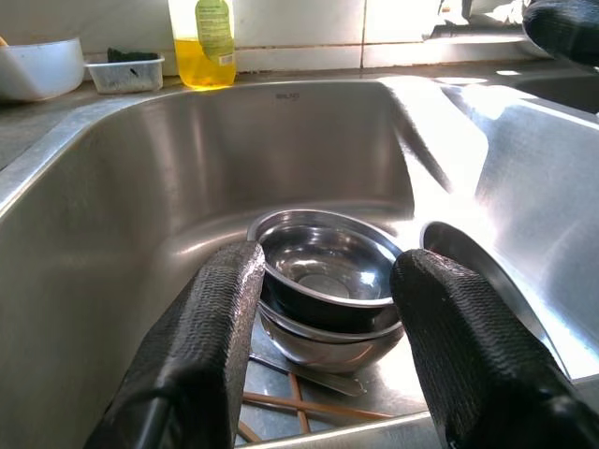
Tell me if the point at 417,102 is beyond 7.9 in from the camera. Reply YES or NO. YES
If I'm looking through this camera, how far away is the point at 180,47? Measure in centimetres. The camera is 44.4 cm from the point at 180,47.
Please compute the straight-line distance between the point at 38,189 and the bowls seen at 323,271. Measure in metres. Roughly 0.255 m in a straight line.
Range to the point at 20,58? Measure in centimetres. Estimated at 36.9 cm.
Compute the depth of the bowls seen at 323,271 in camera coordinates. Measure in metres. The bowls seen at 323,271 sits about 0.396 m away.
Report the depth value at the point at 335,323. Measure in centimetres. Close to 30.0 cm.
